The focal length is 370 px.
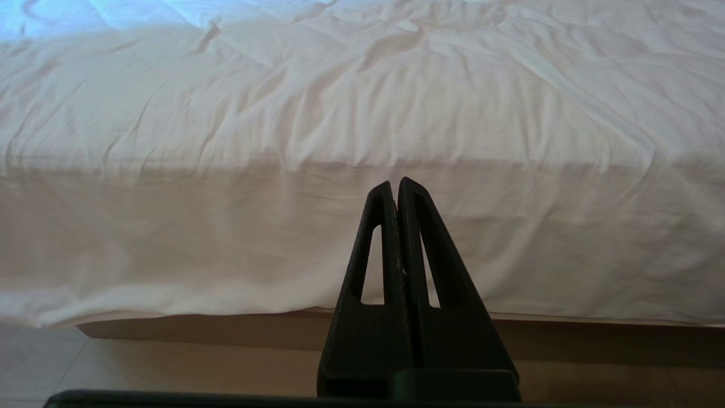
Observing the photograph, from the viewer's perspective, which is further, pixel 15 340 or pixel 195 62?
pixel 15 340

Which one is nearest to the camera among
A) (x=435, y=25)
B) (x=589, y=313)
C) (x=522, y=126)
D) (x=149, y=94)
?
(x=522, y=126)

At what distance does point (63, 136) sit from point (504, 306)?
541mm

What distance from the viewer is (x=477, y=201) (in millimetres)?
369

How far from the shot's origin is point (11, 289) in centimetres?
51.5

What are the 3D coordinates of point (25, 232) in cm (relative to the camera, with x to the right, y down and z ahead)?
(-42.4, 3.0, 45.5)

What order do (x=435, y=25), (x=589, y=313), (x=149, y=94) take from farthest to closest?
1. (x=435, y=25)
2. (x=589, y=313)
3. (x=149, y=94)

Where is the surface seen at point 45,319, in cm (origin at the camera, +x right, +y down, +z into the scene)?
(-45.1, 15.7, 51.4)

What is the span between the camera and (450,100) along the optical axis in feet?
1.23

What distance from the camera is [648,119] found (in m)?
0.35

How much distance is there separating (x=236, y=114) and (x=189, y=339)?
0.60 metres

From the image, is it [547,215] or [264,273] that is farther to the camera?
[264,273]

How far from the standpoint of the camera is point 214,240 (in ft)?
1.40

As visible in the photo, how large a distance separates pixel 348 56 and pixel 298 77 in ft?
0.23

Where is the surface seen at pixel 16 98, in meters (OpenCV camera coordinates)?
(-0.395, -0.125, 0.414)

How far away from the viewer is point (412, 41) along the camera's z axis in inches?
19.20

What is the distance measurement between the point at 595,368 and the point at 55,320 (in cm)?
95.6

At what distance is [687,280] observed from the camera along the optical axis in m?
0.40

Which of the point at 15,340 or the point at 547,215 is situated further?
the point at 15,340

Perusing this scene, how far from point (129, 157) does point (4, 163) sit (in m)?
0.14

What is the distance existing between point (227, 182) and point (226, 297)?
18.1cm

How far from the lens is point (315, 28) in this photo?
53.0 cm

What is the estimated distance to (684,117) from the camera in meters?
0.35
